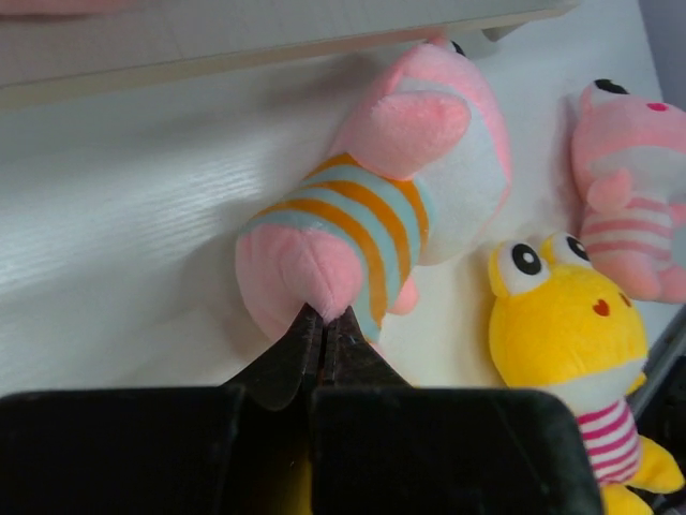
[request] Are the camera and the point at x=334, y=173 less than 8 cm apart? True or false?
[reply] False.
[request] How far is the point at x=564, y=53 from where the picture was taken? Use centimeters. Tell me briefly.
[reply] 40.8 cm from the camera.
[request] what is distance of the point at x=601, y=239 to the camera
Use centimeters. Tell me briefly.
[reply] Maybe 34.9 cm.
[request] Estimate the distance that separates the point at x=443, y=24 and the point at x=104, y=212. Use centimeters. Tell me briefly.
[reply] About 18.8 cm apart.
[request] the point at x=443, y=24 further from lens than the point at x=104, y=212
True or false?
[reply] True.
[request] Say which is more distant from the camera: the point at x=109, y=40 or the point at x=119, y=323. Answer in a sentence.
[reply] The point at x=119, y=323 is the more distant one.
